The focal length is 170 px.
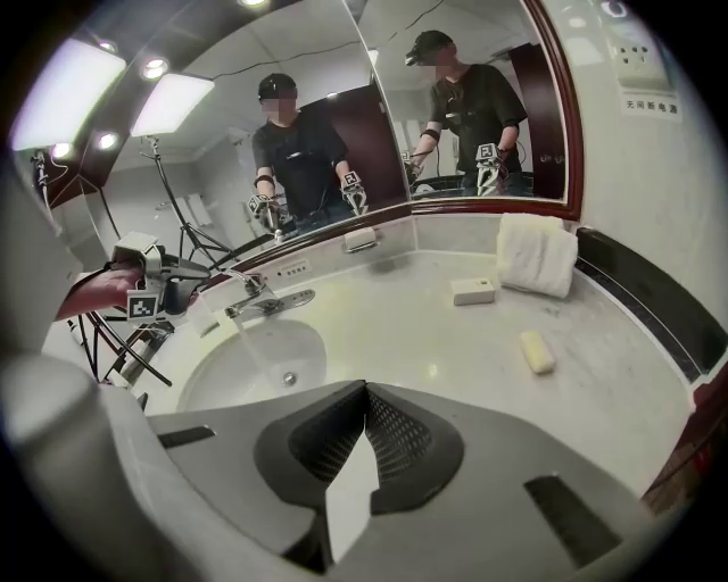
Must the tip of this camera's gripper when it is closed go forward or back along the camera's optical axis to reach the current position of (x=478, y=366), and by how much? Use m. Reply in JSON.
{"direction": "forward", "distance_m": 0.074}

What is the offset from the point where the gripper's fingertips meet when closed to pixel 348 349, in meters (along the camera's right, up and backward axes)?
(-0.021, -0.037, -0.162)

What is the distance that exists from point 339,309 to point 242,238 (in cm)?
204.8

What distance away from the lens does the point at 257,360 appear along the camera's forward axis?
1.483 ft

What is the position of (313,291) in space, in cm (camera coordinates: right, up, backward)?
(-14.1, 0.6, -45.1)

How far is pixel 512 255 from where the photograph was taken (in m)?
0.227

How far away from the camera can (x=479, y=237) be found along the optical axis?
1.109 feet

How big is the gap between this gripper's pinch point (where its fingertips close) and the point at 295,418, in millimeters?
53

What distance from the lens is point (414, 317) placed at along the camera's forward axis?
0.280 meters

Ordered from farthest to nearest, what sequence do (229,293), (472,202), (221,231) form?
1. (221,231)
2. (229,293)
3. (472,202)

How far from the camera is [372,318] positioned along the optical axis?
0.308 meters

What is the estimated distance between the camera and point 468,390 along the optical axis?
164 mm

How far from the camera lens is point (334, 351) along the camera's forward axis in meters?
0.272

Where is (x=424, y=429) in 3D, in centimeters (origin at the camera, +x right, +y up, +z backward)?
(2.4, -5.5, -5.7)

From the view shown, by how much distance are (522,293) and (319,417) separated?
34.4cm

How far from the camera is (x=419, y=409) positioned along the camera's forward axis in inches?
2.74

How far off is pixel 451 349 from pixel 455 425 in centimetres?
17.9

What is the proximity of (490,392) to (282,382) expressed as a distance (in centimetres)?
50.1

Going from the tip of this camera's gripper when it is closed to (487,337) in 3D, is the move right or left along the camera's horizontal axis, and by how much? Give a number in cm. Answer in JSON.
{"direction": "right", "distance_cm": 17.6}

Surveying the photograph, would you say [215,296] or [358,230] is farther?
[215,296]

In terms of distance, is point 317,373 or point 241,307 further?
point 317,373

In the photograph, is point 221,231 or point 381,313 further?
point 221,231

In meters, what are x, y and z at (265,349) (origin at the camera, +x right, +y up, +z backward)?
(-0.292, -0.163, -0.447)

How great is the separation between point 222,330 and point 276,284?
229 millimetres

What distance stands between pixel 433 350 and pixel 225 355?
1.749ft

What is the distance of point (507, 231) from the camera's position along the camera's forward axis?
23.3 centimetres

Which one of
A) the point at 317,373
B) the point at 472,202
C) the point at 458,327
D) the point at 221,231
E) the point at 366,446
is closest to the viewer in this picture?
the point at 366,446
